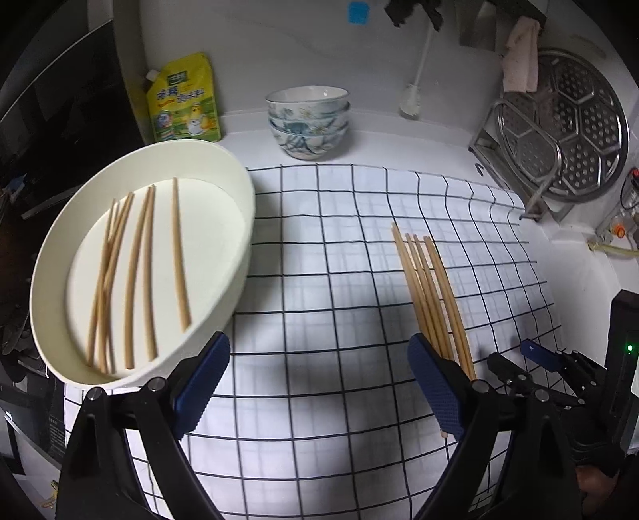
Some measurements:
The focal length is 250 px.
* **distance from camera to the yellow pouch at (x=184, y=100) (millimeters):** 299
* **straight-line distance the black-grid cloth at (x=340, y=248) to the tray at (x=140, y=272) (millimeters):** 222
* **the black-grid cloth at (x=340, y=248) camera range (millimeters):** 269
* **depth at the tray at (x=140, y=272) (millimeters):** 208
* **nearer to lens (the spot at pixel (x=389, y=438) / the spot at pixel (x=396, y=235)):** spot at pixel (x=389, y=438)
